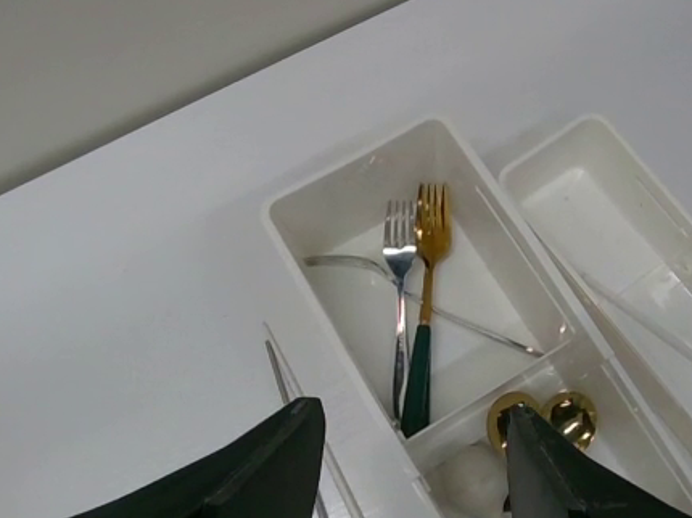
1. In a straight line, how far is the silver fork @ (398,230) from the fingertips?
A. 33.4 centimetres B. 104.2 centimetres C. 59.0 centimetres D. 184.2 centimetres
A.
